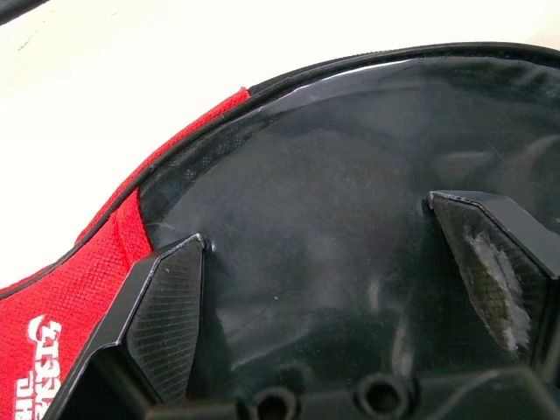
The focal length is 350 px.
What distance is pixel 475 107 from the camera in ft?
0.346

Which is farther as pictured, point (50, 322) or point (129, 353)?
point (50, 322)

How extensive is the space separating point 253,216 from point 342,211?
2.7cm

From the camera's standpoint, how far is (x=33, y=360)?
0.102 meters

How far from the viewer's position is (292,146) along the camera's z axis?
0.109 m

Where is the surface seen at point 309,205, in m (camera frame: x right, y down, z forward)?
(0.010, -0.001, 0.106)

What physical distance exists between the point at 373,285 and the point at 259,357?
0.038m

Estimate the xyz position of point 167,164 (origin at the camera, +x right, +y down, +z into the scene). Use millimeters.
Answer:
(-35, -15, 113)

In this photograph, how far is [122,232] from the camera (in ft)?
0.338

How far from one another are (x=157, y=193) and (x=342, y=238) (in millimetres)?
60

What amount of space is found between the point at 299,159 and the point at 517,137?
0.066m

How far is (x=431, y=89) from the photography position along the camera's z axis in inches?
4.25

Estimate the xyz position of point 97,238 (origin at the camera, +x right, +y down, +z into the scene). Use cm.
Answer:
(-5.5, 0.9, 10.6)

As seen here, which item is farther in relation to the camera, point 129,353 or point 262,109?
point 262,109

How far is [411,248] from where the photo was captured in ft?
0.324

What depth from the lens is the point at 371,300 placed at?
0.319ft

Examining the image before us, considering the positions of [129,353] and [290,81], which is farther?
[290,81]

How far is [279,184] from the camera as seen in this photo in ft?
0.353

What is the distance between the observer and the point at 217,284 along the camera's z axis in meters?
0.105

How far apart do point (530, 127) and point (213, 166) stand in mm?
98

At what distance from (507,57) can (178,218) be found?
114 millimetres
